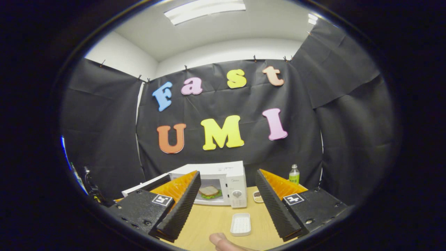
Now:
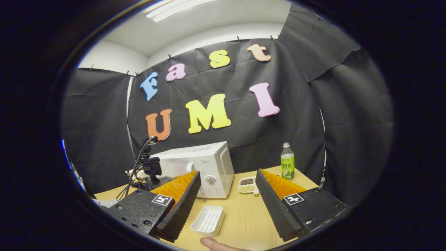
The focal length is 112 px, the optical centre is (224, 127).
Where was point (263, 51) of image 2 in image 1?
[277, 74]
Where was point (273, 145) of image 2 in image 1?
[278, 163]
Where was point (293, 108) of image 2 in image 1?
[299, 133]
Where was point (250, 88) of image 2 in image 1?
[263, 113]
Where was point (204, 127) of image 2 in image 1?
[219, 146]
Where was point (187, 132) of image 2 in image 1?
[201, 149]
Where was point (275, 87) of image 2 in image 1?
[285, 113]
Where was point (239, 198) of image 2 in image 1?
[254, 206]
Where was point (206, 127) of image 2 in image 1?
[220, 146]
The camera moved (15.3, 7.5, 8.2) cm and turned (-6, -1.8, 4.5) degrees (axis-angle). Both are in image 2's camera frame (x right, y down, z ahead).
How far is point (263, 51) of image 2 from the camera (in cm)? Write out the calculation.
Same point in image 1: (277, 74)
Lens distortion: too large to triangulate
Depth by eye ≈ 80.7 cm
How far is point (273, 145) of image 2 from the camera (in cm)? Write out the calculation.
Same point in image 1: (278, 163)
Lens distortion: too large to triangulate
Depth by eye ≈ 74.9 cm
